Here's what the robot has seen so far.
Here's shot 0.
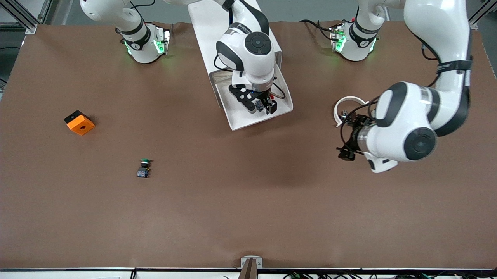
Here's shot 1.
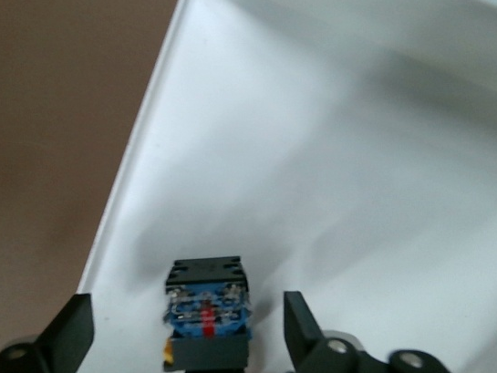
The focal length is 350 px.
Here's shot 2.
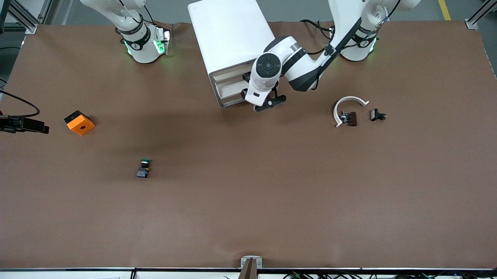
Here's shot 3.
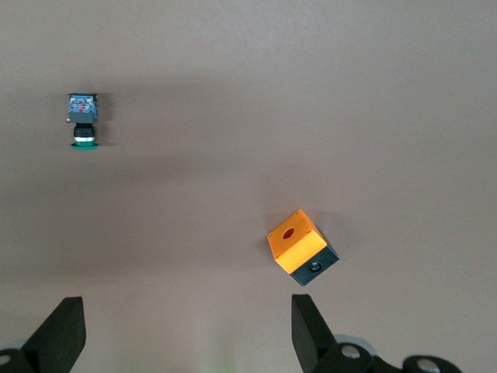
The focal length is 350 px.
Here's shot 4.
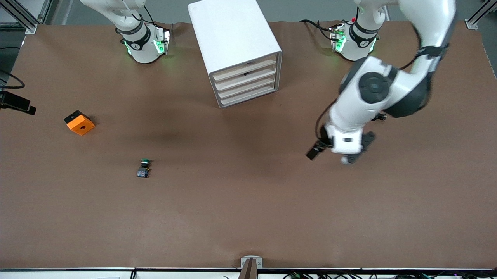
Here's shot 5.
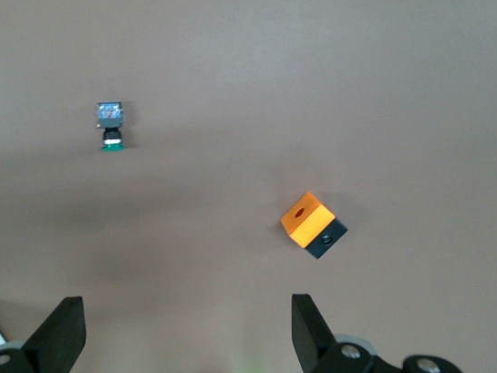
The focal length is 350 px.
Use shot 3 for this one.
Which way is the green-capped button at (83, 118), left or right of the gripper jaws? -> Left for the green-capped button at (83, 118).
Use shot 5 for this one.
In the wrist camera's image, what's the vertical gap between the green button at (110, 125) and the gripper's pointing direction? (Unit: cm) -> Should be 8.8 centimetres up.
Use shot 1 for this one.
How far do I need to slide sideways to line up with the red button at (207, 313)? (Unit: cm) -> It comes to 0.9 centimetres right.
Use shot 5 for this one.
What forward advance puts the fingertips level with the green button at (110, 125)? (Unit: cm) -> 41.1 centimetres more.
